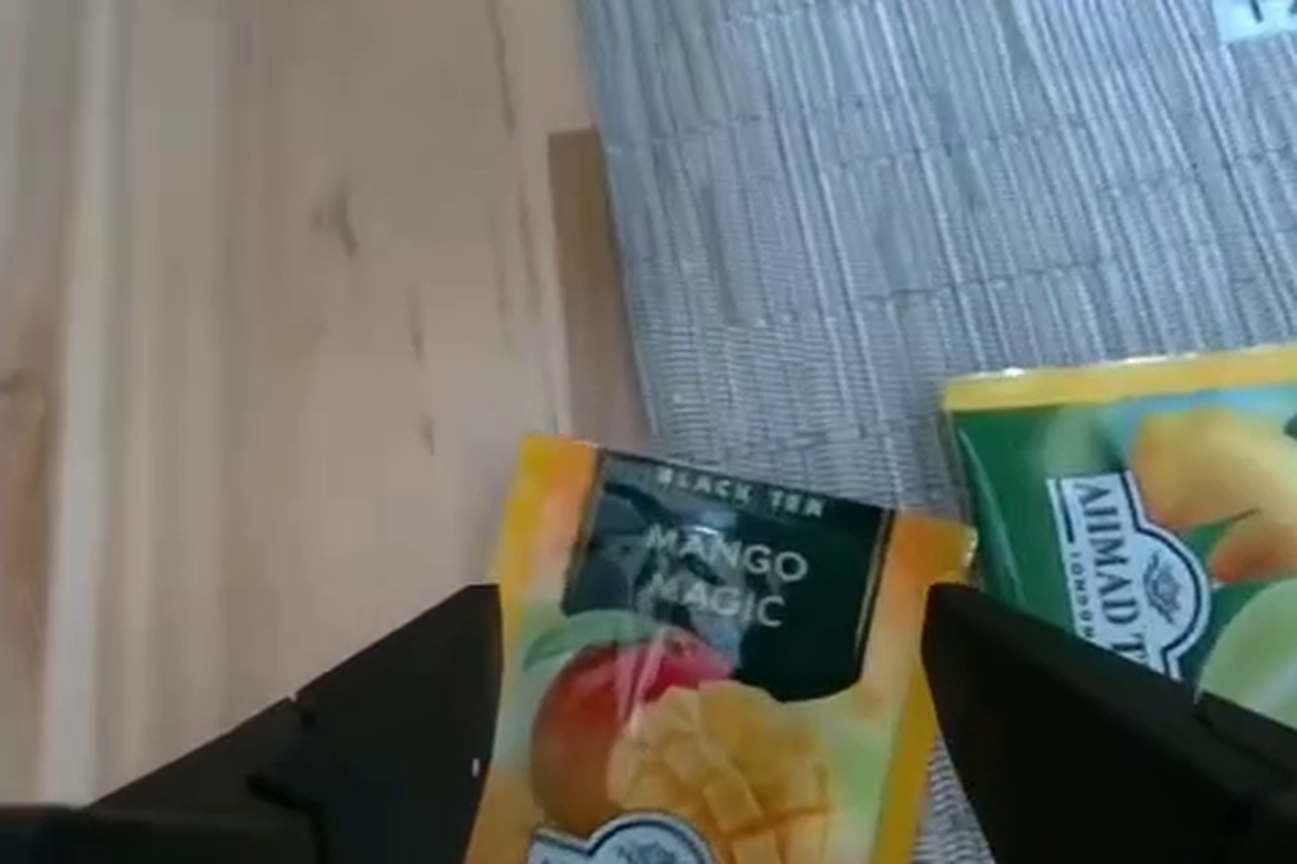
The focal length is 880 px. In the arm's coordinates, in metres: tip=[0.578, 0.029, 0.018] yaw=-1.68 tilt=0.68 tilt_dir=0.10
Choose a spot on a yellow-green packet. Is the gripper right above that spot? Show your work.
Yellow-green packet: pixel (1236, 502)
Spot straight below the gripper: (737, 624)
Gap right in the picture ≈ 0.064 m
Gap up in the picture ≈ 0.014 m
Picture right, in the arm's axes = (cos(yaw), sin(yaw)) = (cos(-1.68), sin(-1.68)) = (-0.109, -0.994)
Picture up, in the arm's axes = (-sin(yaw), cos(yaw)) = (0.994, -0.109)
Move = gap right * picture right + gap up * picture up = 0.064 * (-0.109, -0.994) + 0.014 * (0.994, -0.109) = (0.007, -0.065) m
Target = tip + move = (0.578, 0.029) + (0.007, -0.065) = (0.585, -0.036) m
Distance to move = sqrt(0.007^2 + (-0.065)^2) = 0.065 m
Lined up (within 0.02 m)? 0.065 >= 0.02, so no
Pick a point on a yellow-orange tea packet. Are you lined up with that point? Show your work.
Yellow-orange tea packet: pixel (699, 819)
Spot straight below the gripper: (737, 624)
Gap right in the picture ≈ -0.005 m
Gap up in the picture ≈ -0.024 m
Picture right, in the arm's axes = (cos(yaw), sin(yaw)) = (cos(-1.68), sin(-1.68)) = (-0.109, -0.994)
Picture up, in the arm's axes = (-sin(yaw), cos(yaw)) = (0.994, -0.109)
Move = gap right * picture right + gap up * picture up = -0.005 * (-0.109, -0.994) + (-0.024) * (0.994, -0.109) = (-0.023, 0.008) m
Target = tip + move = (0.578, 0.029) + (-0.023, 0.008) = (0.555, 0.037) m
Distance to move = sqrt((-0.023)^2 + 0.008^2) = 0.024 m
Lined up (within 0.02 m)? 0.024 >= 0.02, so no
